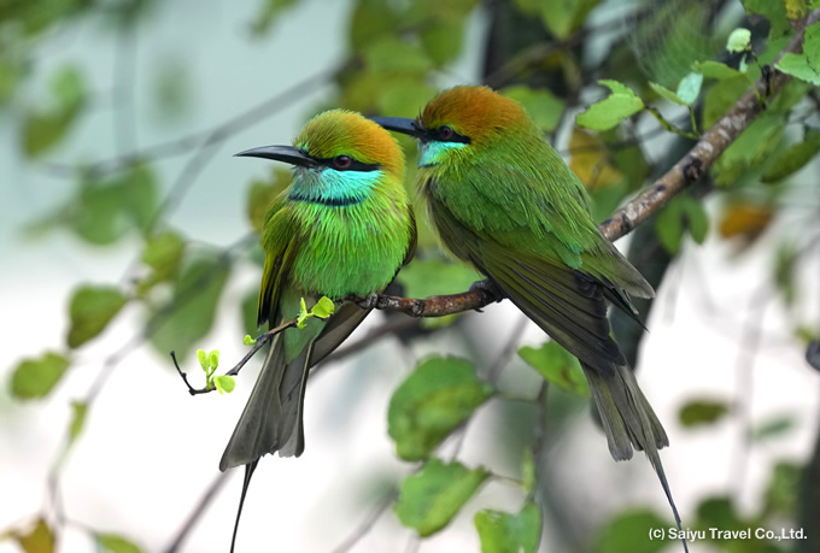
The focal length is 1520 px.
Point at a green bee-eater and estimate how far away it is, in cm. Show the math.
Pixel: (533, 242)
Edge pixels: (439, 94), (674, 510)
Size in the image = √((674 - 439)² + (510 - 94)²) = 478 px
True size ≈ 16.0 cm
Distance from the camera = focal length · true size / size in the image = 1520 · 16.0 / 478 = 50.9 cm
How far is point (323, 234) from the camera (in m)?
0.459
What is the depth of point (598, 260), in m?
0.478
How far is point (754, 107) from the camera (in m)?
0.512
